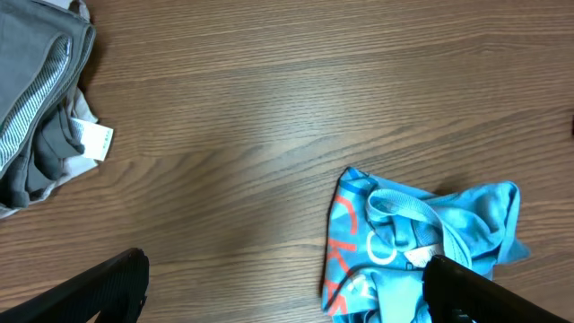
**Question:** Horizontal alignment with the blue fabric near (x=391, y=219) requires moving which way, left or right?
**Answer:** right

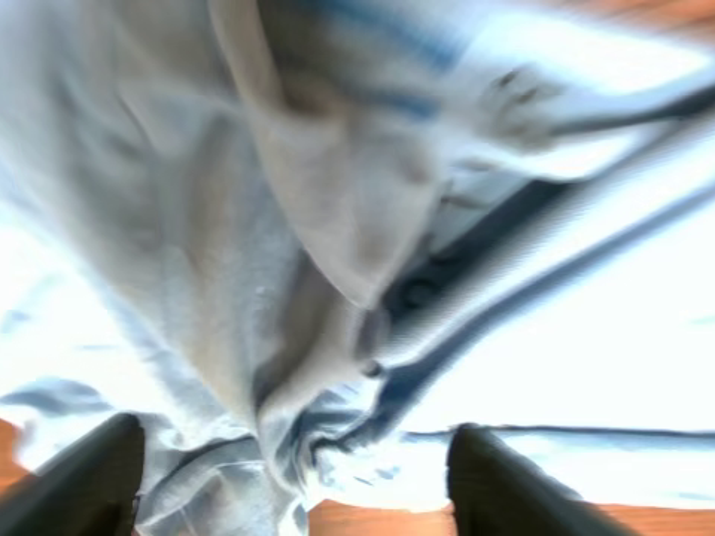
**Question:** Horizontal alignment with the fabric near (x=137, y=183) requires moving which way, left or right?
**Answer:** left

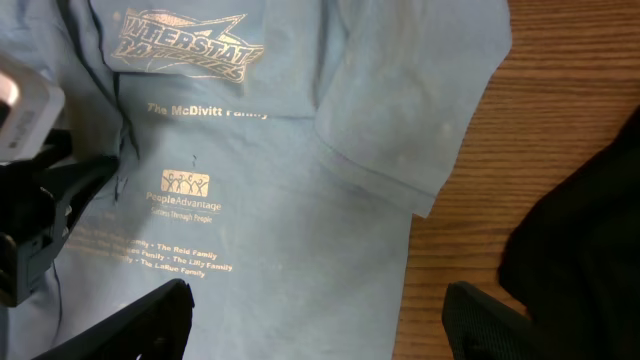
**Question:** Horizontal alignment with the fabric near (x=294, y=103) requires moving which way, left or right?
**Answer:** left

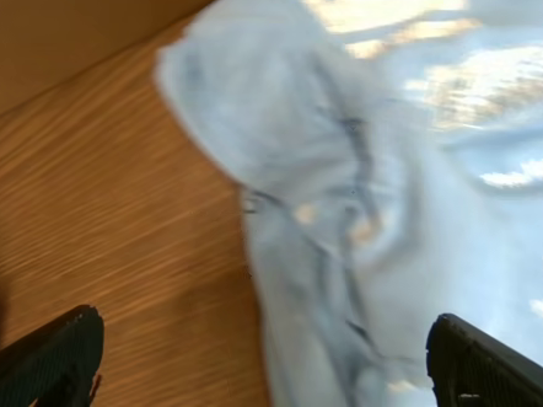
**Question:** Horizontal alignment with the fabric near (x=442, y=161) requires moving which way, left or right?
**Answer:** right

